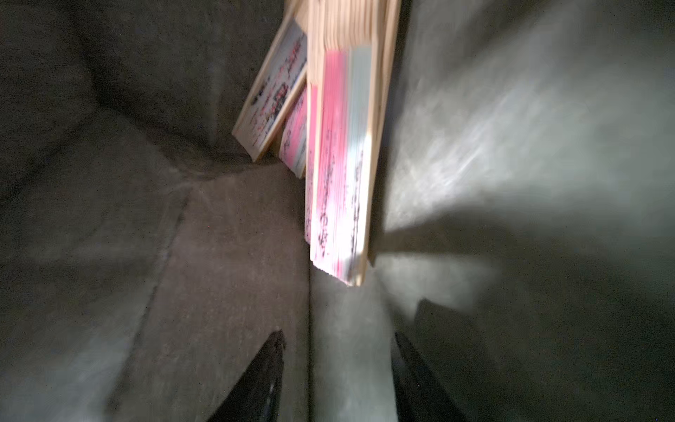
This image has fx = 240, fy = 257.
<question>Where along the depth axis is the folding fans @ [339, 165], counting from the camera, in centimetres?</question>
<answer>12.8</answer>
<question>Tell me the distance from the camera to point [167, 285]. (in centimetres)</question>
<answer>10.8</answer>
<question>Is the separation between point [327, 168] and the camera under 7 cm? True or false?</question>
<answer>false</answer>
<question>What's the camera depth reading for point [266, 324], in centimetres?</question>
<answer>13.7</answer>
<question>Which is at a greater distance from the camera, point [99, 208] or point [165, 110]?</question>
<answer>point [165, 110]</answer>
